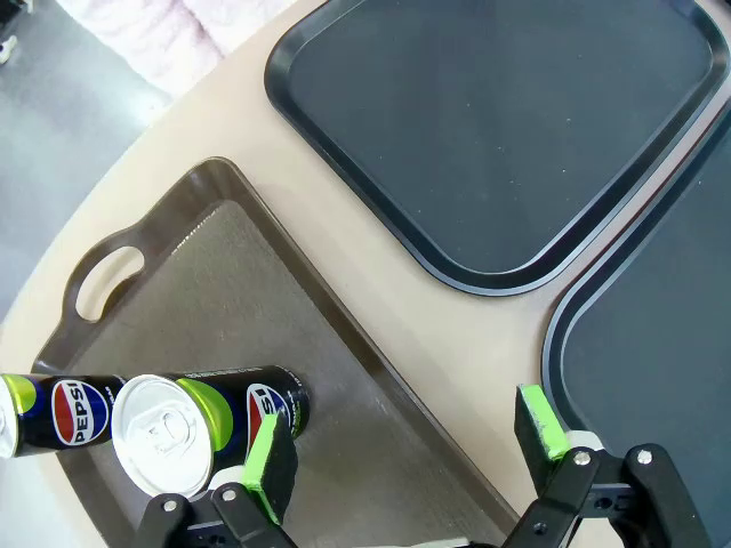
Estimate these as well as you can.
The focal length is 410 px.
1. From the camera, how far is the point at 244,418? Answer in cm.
About 16.6 cm from the camera.
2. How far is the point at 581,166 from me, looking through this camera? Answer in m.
0.235 m.
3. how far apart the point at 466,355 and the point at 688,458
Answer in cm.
Somewhere around 17.5 cm.
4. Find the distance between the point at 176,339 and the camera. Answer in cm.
Maybe 27.2 cm.
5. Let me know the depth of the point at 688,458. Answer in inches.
The depth is 8.0 in.
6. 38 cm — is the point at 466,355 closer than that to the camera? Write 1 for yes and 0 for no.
1
